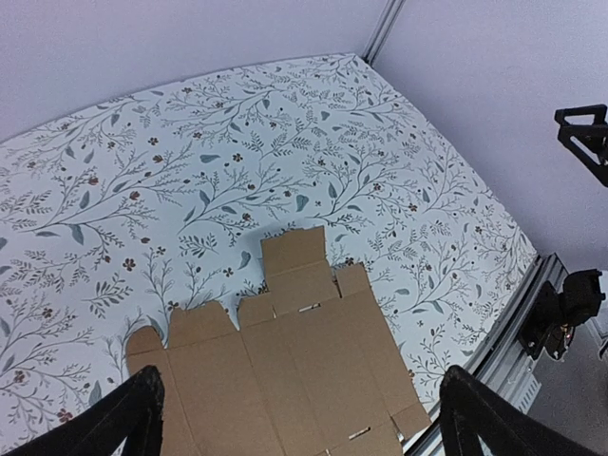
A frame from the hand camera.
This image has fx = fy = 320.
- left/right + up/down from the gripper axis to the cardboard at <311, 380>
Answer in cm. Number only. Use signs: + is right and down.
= 1.1, 23.7
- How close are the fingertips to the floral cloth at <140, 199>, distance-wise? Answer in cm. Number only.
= 40.6
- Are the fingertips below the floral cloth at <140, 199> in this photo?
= yes
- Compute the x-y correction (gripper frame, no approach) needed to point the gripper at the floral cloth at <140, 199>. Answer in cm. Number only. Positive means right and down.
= -22.9, 5.9
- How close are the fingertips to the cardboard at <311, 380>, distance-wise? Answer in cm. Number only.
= 30.1
